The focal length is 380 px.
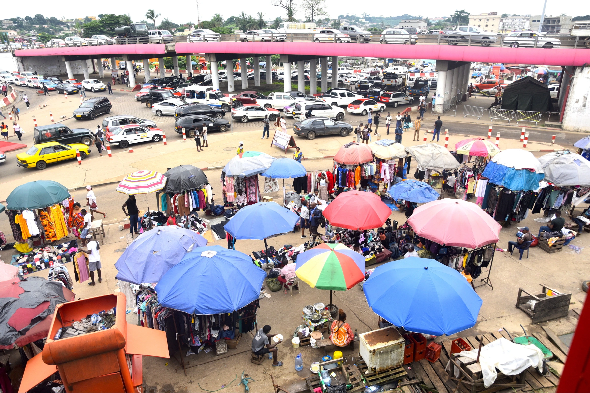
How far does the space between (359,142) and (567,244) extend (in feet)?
44.7

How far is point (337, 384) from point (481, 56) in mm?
29034

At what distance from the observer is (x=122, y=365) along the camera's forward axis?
5.77 metres

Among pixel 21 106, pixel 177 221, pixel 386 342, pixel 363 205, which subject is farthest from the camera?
pixel 21 106

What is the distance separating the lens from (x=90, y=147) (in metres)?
25.2

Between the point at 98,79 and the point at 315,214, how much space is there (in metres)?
61.5

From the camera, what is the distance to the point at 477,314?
23.7ft

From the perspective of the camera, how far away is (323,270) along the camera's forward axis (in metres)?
8.45

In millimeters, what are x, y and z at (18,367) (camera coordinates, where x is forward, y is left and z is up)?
(8336, 6000, -3725)

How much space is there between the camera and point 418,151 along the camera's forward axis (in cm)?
1559

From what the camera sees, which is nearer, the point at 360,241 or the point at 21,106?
the point at 360,241

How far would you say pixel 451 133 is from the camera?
1083 inches

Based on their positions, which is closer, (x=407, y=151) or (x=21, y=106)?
(x=407, y=151)

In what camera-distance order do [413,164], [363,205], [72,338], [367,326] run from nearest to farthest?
1. [72,338]
2. [367,326]
3. [363,205]
4. [413,164]

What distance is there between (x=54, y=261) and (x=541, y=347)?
13.9 m

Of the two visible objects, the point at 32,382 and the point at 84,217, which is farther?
the point at 84,217

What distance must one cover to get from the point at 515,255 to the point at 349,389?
8.00m

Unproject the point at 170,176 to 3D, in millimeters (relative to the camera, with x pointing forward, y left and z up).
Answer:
(13664, 4434, 713)

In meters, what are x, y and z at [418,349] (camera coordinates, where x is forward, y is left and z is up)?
(8.05, -2.59, -3.21)

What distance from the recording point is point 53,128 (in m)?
23.9

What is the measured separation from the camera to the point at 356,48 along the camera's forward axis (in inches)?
1355

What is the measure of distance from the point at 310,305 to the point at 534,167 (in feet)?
30.0

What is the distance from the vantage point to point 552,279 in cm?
1106
